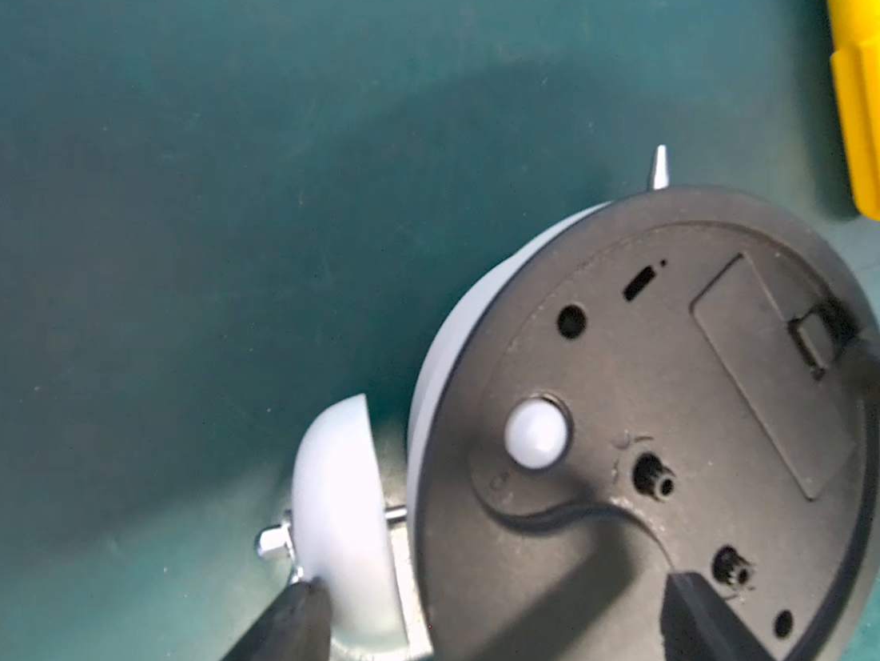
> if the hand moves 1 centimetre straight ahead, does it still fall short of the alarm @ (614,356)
yes
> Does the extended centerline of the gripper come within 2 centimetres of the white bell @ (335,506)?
no
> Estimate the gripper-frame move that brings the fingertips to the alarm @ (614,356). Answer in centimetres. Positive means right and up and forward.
[2.2, 2.8, 2.3]
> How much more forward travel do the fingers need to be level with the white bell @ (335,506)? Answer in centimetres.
0.9
